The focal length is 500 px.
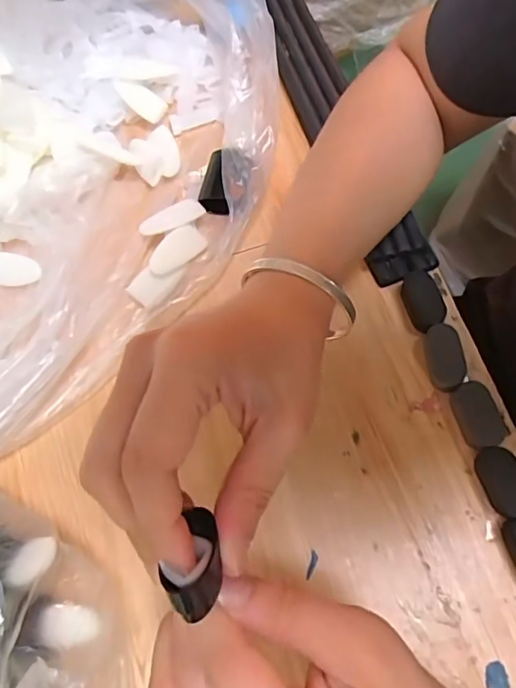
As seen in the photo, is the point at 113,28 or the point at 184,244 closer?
the point at 184,244

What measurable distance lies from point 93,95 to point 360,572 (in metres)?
0.386

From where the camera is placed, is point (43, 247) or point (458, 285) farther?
point (458, 285)

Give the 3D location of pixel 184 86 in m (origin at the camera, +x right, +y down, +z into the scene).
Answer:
(-0.059, -0.207, 0.395)

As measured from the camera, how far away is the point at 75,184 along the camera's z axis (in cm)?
34.9

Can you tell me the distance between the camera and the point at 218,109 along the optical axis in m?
0.391

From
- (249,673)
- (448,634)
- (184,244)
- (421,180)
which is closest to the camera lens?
(249,673)

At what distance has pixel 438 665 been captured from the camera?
263 millimetres

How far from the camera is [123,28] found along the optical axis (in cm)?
40.0

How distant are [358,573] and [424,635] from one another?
1.70 inches

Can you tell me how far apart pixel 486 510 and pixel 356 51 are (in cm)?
126.6

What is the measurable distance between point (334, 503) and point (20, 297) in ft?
0.821

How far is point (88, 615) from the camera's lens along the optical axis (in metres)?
0.269

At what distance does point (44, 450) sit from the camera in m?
0.320

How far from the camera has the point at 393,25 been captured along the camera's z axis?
4.128 feet

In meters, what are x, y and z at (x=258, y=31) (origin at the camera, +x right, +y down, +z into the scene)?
(0.000, -0.228, 0.358)

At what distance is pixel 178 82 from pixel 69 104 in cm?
8.8

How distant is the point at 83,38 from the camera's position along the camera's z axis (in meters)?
0.395

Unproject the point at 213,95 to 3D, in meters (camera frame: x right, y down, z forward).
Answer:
(-0.035, -0.199, 0.394)

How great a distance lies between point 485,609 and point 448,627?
0.071 feet

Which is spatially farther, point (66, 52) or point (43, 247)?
point (66, 52)

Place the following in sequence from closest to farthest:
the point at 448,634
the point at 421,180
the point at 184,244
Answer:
the point at 448,634, the point at 421,180, the point at 184,244

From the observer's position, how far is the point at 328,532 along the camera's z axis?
287 millimetres
